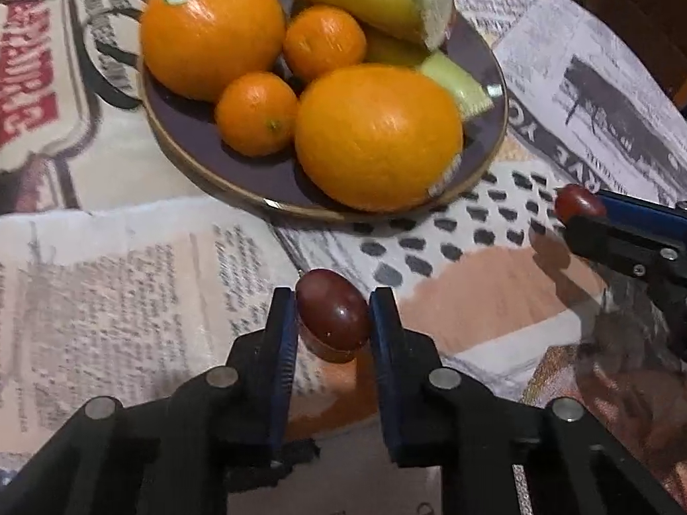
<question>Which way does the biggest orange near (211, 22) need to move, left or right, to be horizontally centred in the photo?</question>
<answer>Right</answer>
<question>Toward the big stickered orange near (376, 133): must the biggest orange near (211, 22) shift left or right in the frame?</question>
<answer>Right</answer>
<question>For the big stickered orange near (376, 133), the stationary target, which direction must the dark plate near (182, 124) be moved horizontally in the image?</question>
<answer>Right</answer>
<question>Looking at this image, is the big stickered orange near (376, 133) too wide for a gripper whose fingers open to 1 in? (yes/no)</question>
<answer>Yes</answer>
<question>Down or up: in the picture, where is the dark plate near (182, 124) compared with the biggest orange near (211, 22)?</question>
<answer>Down</answer>
